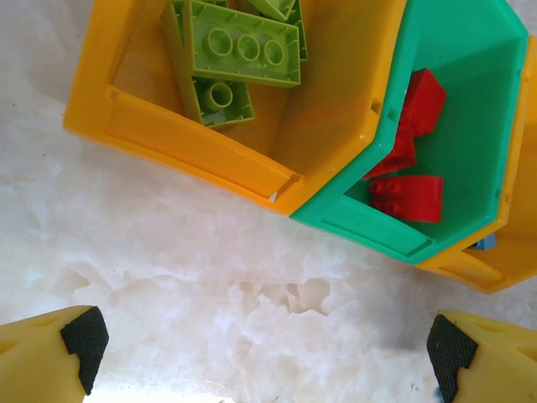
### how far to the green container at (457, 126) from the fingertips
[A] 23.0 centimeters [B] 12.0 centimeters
[A] 23.0 centimeters

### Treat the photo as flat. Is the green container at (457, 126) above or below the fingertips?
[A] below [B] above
[B] above

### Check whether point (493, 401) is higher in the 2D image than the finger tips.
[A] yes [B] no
[B] no

